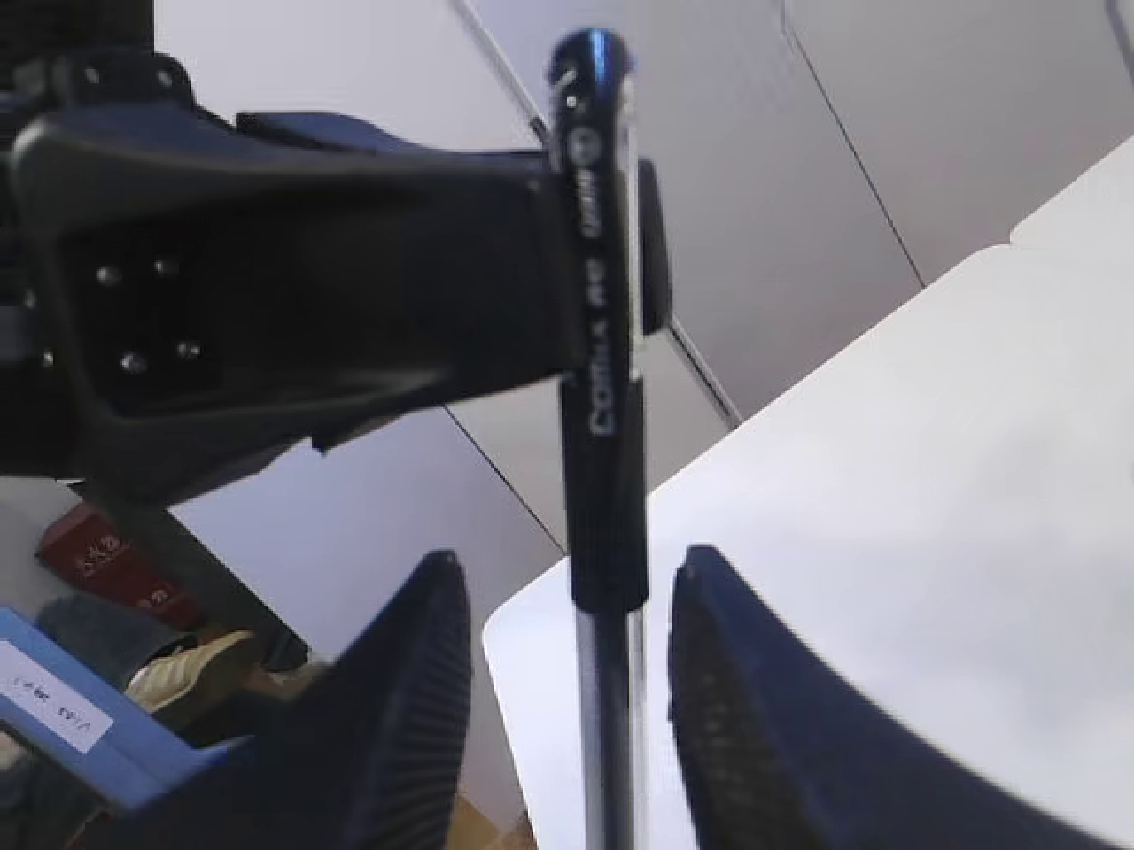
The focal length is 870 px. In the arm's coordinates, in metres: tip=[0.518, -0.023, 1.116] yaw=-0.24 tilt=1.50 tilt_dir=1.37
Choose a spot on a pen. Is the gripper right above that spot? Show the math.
Pen: pixel (601, 355)
Spot straight below the gripper: (562, 574)
Offset right in the picture ≈ 0.023 m
Offset up in the picture ≈ -0.012 m, after correcting for the viewing angle (in raw pixels, the point is above the landing spot)
Picture right, in the arm's axes = (cos(yaw), sin(yaw)) = (cos(-0.24), sin(-0.24)) = (0.971, -0.238)
Picture up, in the arm's axes = (-sin(yaw), cos(yaw)) = (0.238, 0.971)
Move = offset right × picture right + offset up × picture up = 0.023 × (0.971, -0.238) + (-0.012) × (0.238, 0.971) = (0.019, -0.017) m
Target = tip + move = (0.518, -0.023) + (0.019, -0.017) = (0.537, -0.040) m
Distance to move = √(0.019² + (-0.017)²) = 0.025 m
Lined up (within 0.02 m)? 0.025 ≥ 0.02, so no
